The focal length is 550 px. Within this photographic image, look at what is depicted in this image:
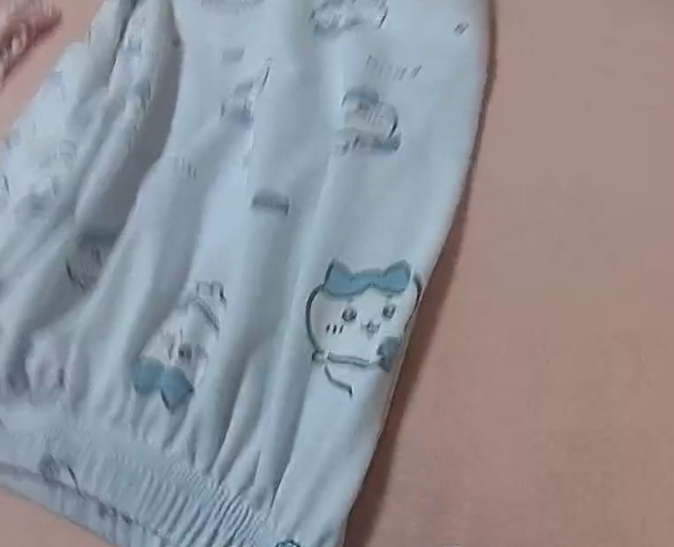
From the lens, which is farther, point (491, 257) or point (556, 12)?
point (556, 12)

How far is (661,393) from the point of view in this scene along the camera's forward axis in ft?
0.415

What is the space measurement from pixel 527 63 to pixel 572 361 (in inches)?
6.19

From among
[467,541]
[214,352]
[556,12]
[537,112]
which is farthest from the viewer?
[556,12]

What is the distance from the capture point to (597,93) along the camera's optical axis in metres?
0.210

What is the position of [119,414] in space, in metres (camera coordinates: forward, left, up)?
(0.152, 0.066, -0.039)

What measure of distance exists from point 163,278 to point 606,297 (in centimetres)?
13.9

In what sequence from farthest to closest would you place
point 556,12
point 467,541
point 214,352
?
point 556,12
point 214,352
point 467,541

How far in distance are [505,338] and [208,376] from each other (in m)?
0.085

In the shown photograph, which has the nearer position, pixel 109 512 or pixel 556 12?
pixel 109 512

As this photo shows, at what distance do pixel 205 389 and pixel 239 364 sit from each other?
12 millimetres

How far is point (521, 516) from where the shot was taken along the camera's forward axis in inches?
4.63

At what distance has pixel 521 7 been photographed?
0.274 m

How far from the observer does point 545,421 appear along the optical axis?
0.131 m

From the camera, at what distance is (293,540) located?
0.122m

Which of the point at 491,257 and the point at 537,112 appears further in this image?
the point at 537,112

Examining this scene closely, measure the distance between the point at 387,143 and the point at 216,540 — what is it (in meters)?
0.141

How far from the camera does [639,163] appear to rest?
0.180 metres

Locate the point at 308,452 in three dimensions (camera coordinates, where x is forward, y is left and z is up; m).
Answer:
(0.135, 0.008, -0.045)

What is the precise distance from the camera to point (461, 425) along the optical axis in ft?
0.450

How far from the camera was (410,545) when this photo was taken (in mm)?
120

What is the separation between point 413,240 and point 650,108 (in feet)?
0.412

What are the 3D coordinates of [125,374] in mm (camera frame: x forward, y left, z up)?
(159, 65, -29)
